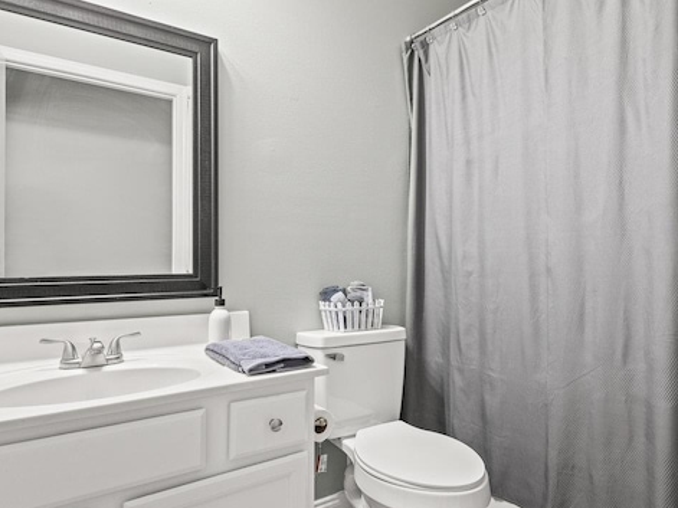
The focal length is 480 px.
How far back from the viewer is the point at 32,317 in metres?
1.40

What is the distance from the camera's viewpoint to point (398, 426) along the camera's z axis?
1.74 m

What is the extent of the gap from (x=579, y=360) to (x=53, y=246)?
1.63m

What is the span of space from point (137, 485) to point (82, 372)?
383 millimetres

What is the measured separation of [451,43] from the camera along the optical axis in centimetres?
198

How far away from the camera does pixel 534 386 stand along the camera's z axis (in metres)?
1.60

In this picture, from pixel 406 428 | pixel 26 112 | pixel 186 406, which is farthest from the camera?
pixel 406 428

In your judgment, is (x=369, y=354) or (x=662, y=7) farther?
(x=369, y=354)

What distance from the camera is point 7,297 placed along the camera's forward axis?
4.47ft

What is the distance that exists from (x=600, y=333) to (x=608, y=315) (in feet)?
0.19

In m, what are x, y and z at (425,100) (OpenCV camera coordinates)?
(0.39, -0.69, 2.11)

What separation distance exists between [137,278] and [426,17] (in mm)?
1746

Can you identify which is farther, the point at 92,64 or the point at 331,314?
the point at 331,314

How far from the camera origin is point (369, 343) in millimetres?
1810

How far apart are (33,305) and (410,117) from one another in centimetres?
161

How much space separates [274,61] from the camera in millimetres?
1809

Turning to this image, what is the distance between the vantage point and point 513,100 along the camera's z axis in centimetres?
170

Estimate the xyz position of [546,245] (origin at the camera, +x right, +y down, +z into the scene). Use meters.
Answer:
(0.71, -0.03, 1.58)

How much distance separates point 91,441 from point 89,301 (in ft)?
1.87

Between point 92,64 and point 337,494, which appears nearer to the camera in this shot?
point 92,64

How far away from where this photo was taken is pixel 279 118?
1815mm

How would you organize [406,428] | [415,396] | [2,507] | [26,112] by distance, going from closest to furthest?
[2,507] < [26,112] < [406,428] < [415,396]

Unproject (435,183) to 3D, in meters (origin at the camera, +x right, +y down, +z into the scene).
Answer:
(0.42, -0.30, 2.04)
